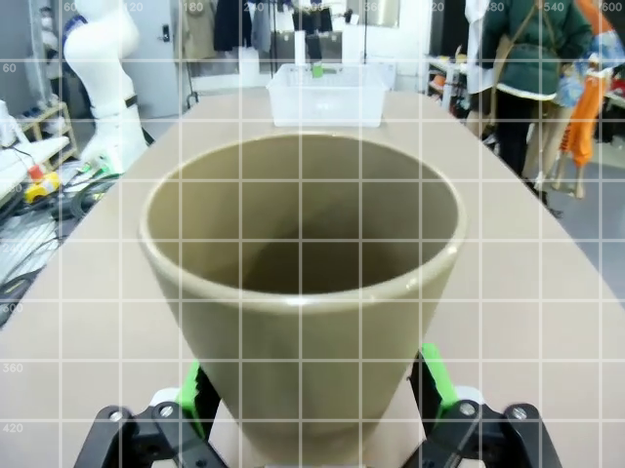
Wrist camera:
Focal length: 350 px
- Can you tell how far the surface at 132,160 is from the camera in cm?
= 76.3
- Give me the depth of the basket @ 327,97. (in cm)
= 55.8
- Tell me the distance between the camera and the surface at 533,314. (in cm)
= 26.1
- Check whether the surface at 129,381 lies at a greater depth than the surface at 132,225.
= No
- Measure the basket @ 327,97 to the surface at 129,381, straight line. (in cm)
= 51.3
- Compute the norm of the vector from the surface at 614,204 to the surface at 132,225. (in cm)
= 321.6
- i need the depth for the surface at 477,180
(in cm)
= 45.2
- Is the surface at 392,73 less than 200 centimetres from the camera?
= No
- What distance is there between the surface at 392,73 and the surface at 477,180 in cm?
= 352.0
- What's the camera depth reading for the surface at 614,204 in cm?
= 213.2
